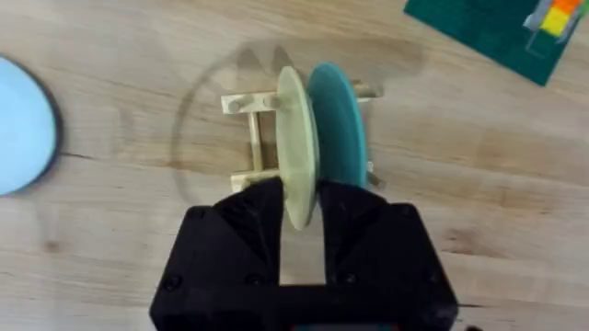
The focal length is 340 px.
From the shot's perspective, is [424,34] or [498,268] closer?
[424,34]

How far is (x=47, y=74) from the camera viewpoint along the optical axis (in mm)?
267

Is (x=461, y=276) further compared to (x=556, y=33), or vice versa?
(x=461, y=276)

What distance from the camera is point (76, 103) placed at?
27.4 centimetres

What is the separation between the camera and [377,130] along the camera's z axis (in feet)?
1.032

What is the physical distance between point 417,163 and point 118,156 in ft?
0.892

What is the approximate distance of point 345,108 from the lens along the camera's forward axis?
0.203m

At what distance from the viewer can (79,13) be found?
262 mm

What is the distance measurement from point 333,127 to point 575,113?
0.287 m

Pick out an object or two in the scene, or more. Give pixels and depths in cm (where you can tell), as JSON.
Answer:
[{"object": "teal plate", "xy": [336, 119], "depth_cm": 21.3}, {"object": "cream-yellow plate", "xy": [296, 129]}, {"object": "dish rack", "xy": [257, 141], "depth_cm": 29.0}, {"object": "green mat", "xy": [497, 28], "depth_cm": 30.9}]

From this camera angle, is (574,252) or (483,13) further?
(574,252)

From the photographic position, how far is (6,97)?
0.857ft

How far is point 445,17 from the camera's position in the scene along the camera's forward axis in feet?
0.987

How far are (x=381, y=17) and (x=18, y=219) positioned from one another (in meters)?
0.357

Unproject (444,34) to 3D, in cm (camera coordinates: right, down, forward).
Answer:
(13.3, -11.5, 30.6)

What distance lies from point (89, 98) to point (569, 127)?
45.2 centimetres

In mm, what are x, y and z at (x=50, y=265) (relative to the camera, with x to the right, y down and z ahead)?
(-220, 93, 296)

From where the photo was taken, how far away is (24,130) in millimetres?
267
